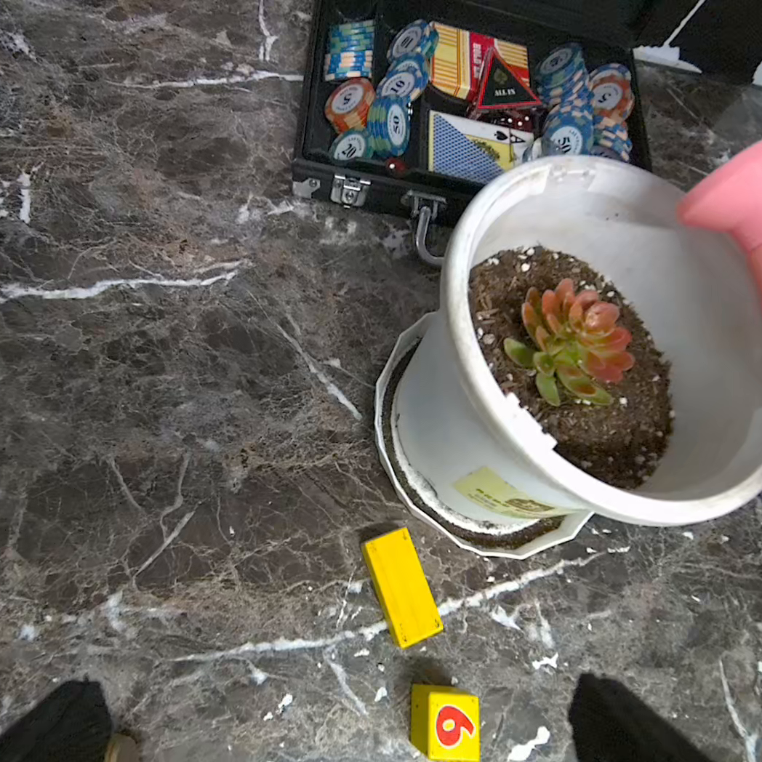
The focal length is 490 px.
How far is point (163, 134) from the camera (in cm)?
37.3
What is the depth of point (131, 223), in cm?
34.6
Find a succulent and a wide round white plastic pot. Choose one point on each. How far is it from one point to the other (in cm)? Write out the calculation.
Succulent: pixel (570, 322), depth: about 23.8 cm
Wide round white plastic pot: pixel (584, 207), depth: about 25.2 cm
Offset in the image plane: about 6.0 cm
Depth offset = 25.2 - 23.8 = 1.4 cm
Distance = sqrt(offset in the image plane^2 + depth offset^2) = sqrt(6.0^2 + 1.4^2) = 6.2 cm
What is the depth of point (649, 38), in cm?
51.5
